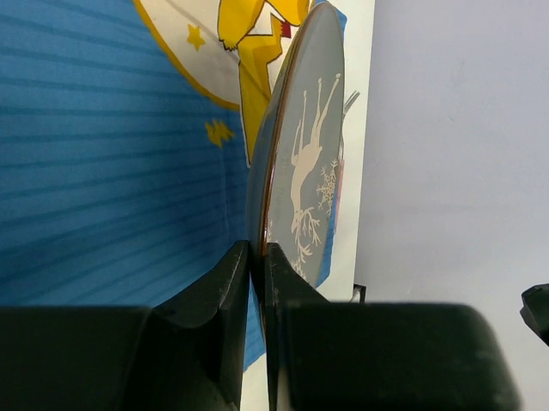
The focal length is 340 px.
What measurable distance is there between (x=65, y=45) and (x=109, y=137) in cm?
4.5

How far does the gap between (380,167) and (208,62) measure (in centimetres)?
53.0

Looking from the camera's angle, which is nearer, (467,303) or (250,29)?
(250,29)

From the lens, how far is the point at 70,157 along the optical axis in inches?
6.21

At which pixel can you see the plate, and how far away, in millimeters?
(304,145), 188 millimeters

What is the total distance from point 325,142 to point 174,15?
0.122 meters

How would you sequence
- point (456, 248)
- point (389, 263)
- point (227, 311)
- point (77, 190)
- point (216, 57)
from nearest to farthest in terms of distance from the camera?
point (227, 311) → point (77, 190) → point (216, 57) → point (456, 248) → point (389, 263)

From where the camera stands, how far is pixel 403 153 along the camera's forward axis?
66.4cm

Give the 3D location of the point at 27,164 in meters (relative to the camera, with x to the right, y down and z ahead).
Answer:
(-0.104, -0.020, 0.142)

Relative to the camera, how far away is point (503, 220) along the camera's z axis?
0.604 meters

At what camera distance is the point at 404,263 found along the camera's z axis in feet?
2.315

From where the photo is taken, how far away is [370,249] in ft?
2.415

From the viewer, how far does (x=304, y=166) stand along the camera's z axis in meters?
0.196

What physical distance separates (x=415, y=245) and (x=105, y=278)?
25.13 inches

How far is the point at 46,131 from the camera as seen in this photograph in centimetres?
14.7

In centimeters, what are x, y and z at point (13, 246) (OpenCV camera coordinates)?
(-10.9, 1.5, 14.0)

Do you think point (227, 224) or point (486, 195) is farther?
point (486, 195)

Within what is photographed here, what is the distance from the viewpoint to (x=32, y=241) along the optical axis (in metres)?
0.147
